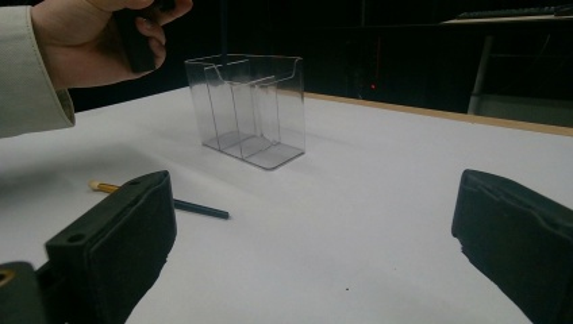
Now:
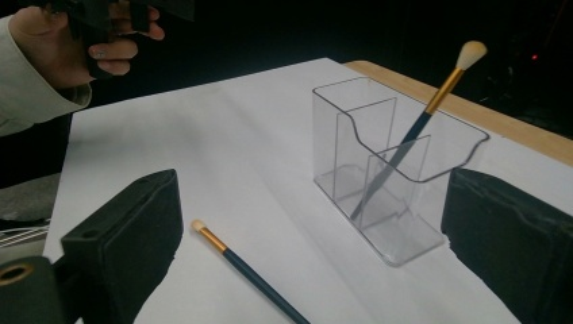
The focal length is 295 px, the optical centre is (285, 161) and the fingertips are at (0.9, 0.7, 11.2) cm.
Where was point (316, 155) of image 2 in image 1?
[202, 132]
